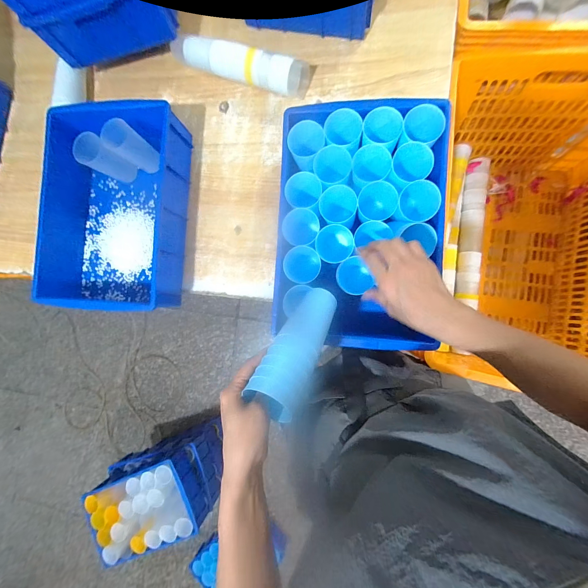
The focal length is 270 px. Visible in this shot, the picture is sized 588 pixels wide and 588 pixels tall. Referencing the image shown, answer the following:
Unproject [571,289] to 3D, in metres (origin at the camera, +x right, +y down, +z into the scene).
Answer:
(0.733, -0.013, 0.722)

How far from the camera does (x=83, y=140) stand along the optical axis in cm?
54.3

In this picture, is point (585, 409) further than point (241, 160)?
No

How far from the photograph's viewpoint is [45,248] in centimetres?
55.6

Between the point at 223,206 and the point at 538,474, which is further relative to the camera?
the point at 223,206

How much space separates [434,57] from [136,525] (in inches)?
62.80

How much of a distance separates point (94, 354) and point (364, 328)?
1.521m

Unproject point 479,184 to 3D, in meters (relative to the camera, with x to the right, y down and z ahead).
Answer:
(0.544, -0.322, 0.803)

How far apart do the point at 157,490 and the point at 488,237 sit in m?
1.370

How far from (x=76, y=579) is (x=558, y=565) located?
232.7 cm

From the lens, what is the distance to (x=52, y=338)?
146.0 centimetres

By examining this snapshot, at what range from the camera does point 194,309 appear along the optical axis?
1344 millimetres

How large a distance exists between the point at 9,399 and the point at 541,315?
2.456 meters

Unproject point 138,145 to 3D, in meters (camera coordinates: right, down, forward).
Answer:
(-0.322, -0.307, 0.565)

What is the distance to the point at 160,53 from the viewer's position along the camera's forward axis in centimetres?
66.0

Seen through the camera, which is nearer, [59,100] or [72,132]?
[72,132]

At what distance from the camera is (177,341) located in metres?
1.365

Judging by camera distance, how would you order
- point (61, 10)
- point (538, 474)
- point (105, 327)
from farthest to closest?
point (105, 327) > point (61, 10) > point (538, 474)

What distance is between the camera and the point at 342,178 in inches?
18.12

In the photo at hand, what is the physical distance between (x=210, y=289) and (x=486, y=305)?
798mm

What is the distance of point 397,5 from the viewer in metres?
0.569

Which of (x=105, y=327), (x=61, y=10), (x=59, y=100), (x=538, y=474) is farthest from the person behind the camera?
(x=105, y=327)

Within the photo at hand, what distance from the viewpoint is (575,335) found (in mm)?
718
